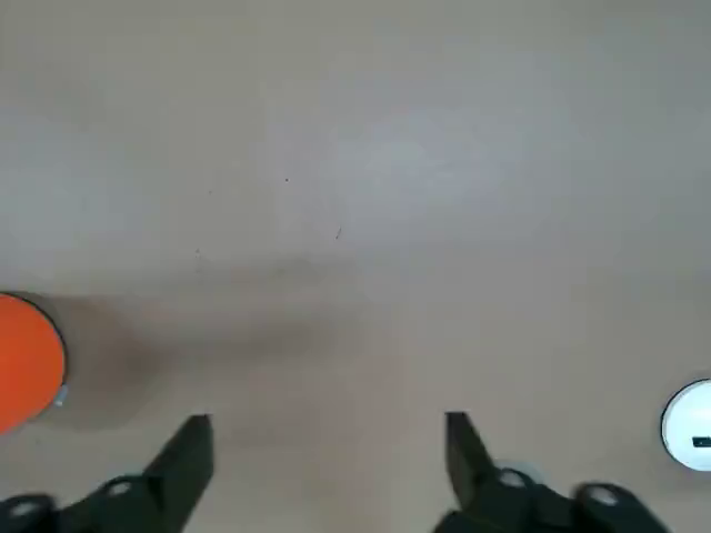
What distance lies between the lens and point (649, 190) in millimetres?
581

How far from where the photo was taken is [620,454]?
63.8 centimetres

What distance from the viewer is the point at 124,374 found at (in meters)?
0.60

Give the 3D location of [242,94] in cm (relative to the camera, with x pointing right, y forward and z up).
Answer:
(-14.7, 55.1, 22.3)

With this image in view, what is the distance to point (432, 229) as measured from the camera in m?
0.58

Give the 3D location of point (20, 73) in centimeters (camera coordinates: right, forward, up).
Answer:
(-42.5, 54.0, 24.6)

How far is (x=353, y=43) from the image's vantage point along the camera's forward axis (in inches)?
21.47

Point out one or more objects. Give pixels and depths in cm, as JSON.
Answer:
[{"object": "orange bin", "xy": [26, 358], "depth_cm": 51.7}]

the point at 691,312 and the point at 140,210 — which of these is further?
the point at 691,312

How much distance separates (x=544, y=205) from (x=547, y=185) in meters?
0.03

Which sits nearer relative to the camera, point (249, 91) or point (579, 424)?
point (249, 91)

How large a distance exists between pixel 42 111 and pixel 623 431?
3.010 feet

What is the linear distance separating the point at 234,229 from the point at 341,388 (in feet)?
0.87

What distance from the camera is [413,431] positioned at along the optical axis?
623 mm

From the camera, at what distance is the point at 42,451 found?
614mm

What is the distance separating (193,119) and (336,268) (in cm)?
26.8

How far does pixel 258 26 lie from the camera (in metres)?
0.54

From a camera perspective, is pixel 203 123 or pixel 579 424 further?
pixel 579 424
